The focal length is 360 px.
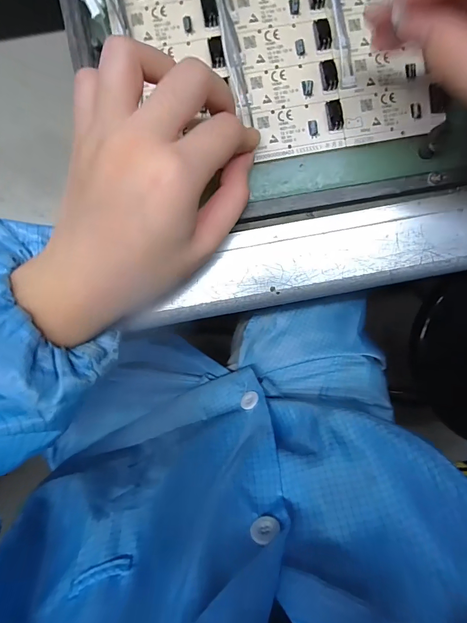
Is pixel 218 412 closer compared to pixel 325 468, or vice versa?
pixel 325 468

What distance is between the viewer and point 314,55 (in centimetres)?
20.2

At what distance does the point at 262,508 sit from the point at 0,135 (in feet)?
1.301

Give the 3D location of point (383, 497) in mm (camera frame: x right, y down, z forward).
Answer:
(104, 126, 249)

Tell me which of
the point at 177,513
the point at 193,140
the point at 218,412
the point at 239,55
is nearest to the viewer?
the point at 193,140

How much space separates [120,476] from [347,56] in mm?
350

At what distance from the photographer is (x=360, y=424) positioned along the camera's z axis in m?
0.288

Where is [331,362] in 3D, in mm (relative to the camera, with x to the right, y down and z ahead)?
(118, 58, 422)

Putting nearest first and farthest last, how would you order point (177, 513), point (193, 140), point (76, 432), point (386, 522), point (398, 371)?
point (193, 140), point (386, 522), point (177, 513), point (76, 432), point (398, 371)

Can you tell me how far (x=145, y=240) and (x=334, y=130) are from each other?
0.454 ft

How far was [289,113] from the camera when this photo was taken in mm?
210

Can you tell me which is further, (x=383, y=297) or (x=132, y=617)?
(x=383, y=297)

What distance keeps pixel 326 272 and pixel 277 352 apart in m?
0.219

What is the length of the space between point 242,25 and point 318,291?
16.8 cm

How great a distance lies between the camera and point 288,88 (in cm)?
20.7

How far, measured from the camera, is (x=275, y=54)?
0.204 m

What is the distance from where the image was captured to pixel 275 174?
216 mm

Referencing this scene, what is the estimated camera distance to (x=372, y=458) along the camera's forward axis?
0.873 feet

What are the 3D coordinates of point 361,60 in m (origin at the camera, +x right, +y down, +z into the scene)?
(0.079, -0.155, 0.202)

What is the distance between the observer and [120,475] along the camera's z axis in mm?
315

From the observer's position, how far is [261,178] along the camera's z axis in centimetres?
21.7

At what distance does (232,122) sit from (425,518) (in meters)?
0.257
